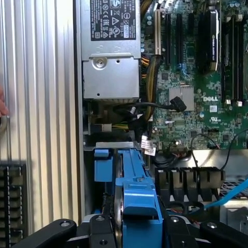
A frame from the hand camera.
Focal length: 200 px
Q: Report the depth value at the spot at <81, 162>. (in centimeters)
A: Roughly 22.8 centimeters from the viewpoint.
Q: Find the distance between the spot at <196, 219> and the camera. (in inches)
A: Depth: 11.9 inches.
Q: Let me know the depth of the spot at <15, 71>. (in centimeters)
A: It's about 39.6 centimeters away.
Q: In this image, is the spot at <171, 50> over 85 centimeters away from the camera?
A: Nope.
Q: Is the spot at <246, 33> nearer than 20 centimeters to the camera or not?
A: Nope.
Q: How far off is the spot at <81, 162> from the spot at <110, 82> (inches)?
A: I get 3.8 inches.
